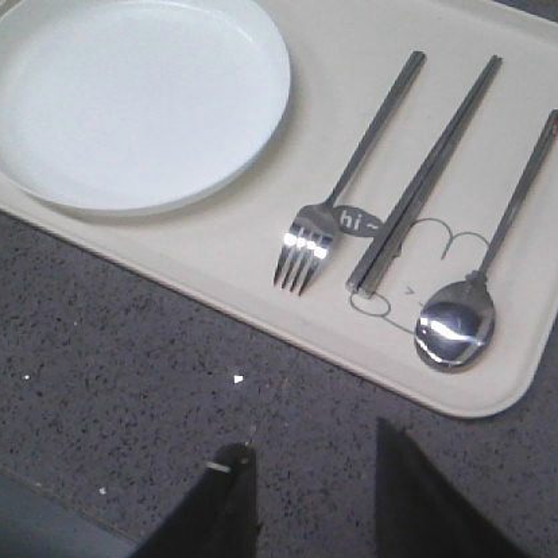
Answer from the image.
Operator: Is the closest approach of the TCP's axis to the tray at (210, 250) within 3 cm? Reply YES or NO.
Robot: NO
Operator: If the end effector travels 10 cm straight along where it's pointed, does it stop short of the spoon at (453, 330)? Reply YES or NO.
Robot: YES
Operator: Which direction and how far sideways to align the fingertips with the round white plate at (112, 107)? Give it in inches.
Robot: It comes to 5 in left.
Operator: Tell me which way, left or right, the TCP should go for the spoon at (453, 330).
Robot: right
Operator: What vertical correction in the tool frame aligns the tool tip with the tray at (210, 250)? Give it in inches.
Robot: For the arm to point straight at the tray at (210, 250), its up/down shift in the gripper's own frame is 1 in down.
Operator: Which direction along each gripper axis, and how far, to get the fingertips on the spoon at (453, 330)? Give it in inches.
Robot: It's 3 in right, 2 in down and 8 in forward.
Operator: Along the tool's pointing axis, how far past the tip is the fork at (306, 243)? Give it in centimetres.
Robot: 24 cm forward.
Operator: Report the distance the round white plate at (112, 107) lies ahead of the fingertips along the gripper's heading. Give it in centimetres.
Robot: Something like 30 cm.
